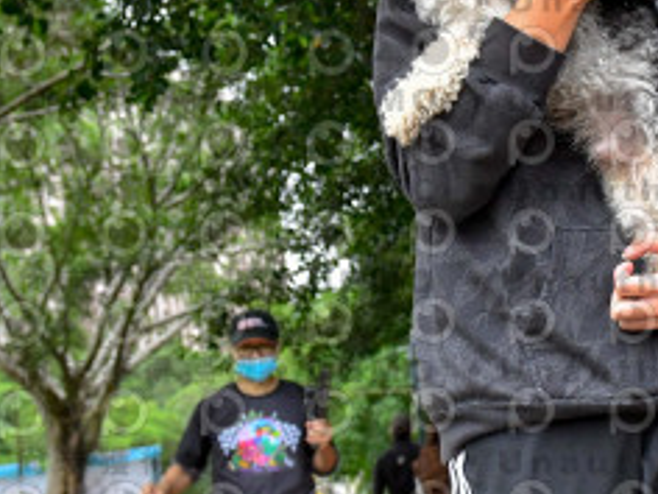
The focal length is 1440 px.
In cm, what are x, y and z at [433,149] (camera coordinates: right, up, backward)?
(17, 16, -239)

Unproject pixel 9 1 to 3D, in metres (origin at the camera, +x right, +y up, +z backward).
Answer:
(-1.88, 1.47, -8.91)

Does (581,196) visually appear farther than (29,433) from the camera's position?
No

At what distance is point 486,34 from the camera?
2.38 m

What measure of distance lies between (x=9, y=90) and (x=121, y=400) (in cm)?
1446

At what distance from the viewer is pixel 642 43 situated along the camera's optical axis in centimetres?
267

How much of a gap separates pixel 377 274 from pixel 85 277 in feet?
28.0

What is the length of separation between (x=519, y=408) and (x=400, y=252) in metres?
12.9

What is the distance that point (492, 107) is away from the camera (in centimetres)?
232

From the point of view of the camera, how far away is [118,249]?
2180 centimetres

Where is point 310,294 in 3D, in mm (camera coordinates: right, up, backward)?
(-187, -529, -16451)

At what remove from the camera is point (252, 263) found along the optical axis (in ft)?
66.1

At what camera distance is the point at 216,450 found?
707 cm

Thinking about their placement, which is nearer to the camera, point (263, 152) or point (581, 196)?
point (581, 196)

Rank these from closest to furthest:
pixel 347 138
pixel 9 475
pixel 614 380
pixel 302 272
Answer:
pixel 614 380 < pixel 347 138 < pixel 302 272 < pixel 9 475

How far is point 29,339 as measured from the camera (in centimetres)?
2312

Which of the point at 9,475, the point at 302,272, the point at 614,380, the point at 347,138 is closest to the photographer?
the point at 614,380

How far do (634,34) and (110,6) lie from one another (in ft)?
33.4

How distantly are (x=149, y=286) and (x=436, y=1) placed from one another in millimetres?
20571

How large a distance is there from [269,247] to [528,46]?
54.2 feet

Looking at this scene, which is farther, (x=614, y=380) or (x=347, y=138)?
(x=347, y=138)

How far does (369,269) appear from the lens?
1539cm

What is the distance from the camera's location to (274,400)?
718 centimetres
